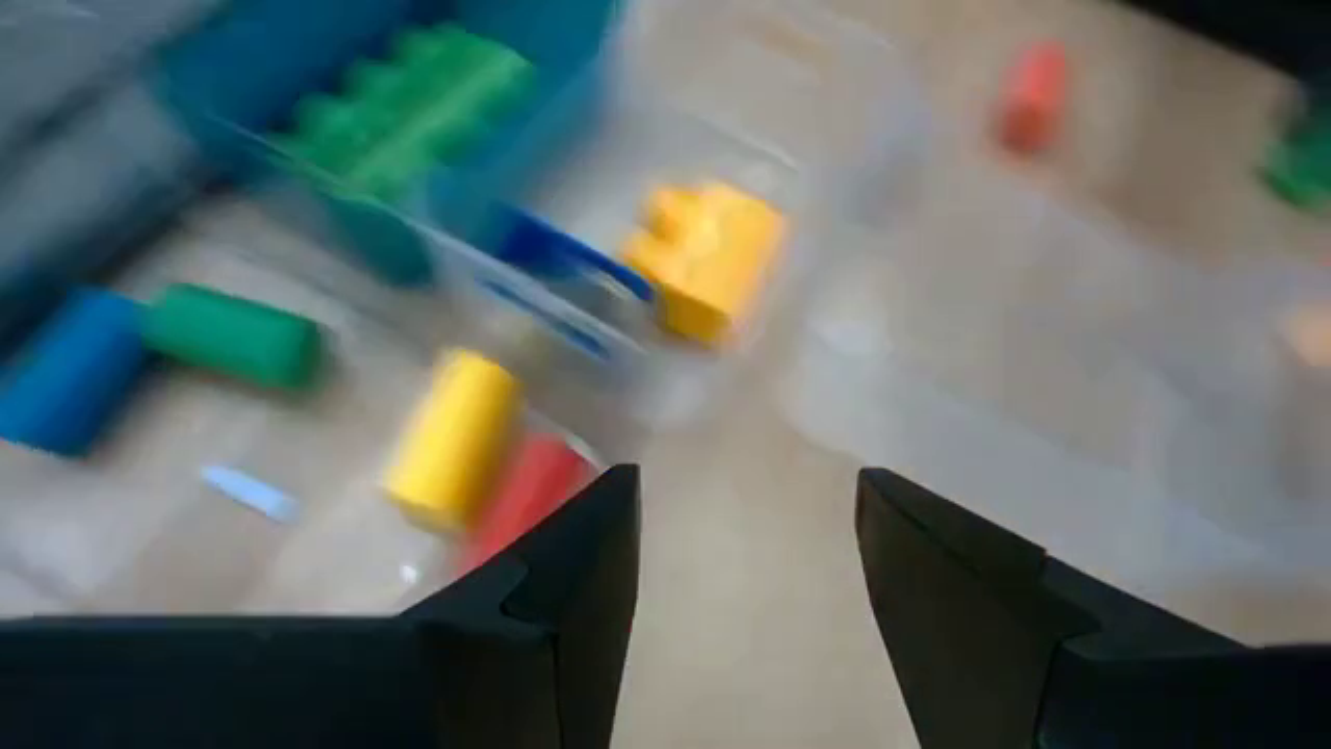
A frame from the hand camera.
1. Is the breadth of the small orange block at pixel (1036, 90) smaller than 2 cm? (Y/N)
N
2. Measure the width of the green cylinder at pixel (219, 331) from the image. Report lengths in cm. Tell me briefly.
3.0 cm
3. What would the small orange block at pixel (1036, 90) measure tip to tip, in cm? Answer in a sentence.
My estimate is 6.9 cm.
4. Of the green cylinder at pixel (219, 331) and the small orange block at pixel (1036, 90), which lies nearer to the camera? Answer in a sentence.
It looks like the green cylinder is nearer.
